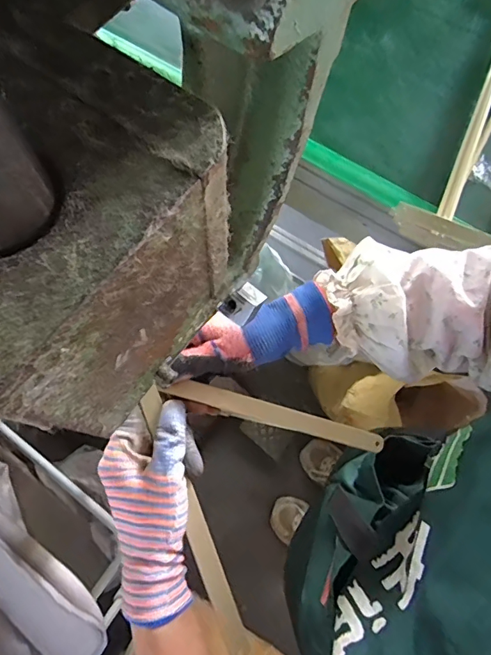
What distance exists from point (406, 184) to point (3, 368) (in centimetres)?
78.9

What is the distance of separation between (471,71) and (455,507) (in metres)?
1.03

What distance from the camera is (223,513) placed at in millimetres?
1406

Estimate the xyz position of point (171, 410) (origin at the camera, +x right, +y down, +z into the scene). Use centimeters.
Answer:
(-5.8, 6.4, 36.1)

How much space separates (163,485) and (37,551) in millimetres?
284

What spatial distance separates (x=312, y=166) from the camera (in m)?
0.75

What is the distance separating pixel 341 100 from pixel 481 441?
73.9cm

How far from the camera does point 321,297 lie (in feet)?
1.22

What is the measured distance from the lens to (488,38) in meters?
1.07

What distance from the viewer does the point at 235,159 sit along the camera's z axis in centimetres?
21.5

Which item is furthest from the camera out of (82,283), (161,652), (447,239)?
(447,239)

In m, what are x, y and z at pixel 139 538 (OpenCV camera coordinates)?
(-0.077, 0.151, 0.341)

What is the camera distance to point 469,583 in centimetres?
26.3

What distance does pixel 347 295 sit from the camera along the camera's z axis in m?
0.37

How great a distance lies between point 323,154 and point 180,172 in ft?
2.29

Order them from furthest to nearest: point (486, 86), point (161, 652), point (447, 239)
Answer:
1. point (486, 86)
2. point (447, 239)
3. point (161, 652)

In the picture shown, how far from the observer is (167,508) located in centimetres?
33.9

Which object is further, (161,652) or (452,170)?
(452,170)

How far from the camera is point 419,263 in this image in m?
0.37

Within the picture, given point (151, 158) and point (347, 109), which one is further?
point (347, 109)

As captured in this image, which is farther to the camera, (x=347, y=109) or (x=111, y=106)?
(x=347, y=109)

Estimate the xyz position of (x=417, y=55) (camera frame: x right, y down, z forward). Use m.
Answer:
(0.391, -0.619, 0.943)

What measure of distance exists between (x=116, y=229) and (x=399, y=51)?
3.570ft
